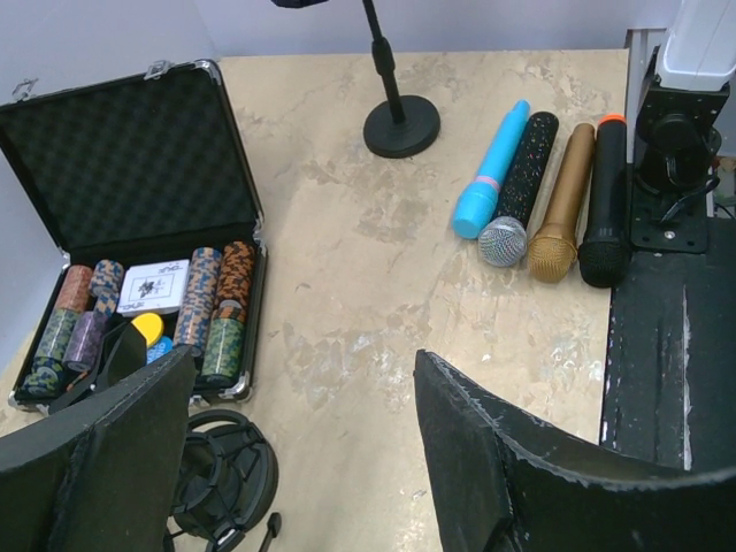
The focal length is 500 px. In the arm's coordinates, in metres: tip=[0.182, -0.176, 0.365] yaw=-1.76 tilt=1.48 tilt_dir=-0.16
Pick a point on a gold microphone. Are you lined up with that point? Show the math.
Gold microphone: pixel (553, 242)
Spot straight below the gripper: (425, 544)
Gap right in the image ≈ 0.166 m
Gap up in the image ≈ 0.264 m
Image right, in the arm's axes = (cos(yaw), sin(yaw)) = (cos(-1.76), sin(-1.76)) = (-0.188, -0.982)
Image up, in the arm's axes = (-sin(yaw), cos(yaw)) = (0.982, -0.188)
Move = gap right × image right + gap up × image up = 0.166 × (-0.188, -0.982) + 0.264 × (0.982, -0.188) = (0.228, -0.213) m
Target = tip + move = (0.182, -0.176) + (0.228, -0.213) = (0.410, -0.389) m
Length of the move = √(0.228² + (-0.213)²) = 0.312 m
Lined up (within 0.02 m)? 0.312 ≥ 0.02, so no
